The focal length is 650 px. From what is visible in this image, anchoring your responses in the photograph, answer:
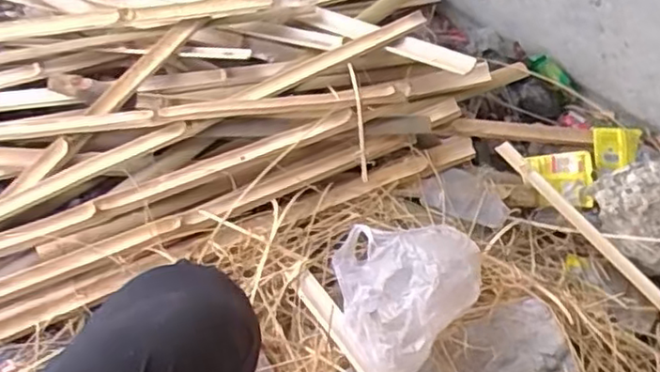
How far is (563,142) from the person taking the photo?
44.80 inches

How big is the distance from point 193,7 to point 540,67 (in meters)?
0.643

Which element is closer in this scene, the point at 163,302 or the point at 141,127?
the point at 163,302

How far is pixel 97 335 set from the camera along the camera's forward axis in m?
0.471

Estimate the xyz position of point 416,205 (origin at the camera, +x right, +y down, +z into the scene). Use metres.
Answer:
(0.147, 0.033, 1.088)

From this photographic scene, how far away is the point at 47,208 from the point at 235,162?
0.959 feet

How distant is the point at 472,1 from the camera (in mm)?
1283

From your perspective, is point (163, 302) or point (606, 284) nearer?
point (163, 302)

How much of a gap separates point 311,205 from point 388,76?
0.929ft

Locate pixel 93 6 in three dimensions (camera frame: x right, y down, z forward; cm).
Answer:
(-40.7, -30.9, 113.8)

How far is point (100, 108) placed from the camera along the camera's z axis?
105.7cm

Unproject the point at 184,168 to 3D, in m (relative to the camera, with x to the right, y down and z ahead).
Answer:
(-0.227, -0.027, 1.022)

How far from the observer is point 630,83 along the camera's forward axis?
1125 mm

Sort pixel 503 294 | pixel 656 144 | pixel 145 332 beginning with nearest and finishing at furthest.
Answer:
1. pixel 145 332
2. pixel 503 294
3. pixel 656 144

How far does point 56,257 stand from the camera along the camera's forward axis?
95.8cm

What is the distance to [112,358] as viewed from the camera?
0.461 m

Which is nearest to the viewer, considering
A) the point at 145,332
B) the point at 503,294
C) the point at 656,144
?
the point at 145,332

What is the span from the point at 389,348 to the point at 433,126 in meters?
0.438

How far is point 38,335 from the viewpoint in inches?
36.39

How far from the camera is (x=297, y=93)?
3.597 feet

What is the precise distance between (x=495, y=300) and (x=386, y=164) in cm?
29.2

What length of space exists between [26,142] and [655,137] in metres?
1.071

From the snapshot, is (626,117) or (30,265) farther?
(626,117)
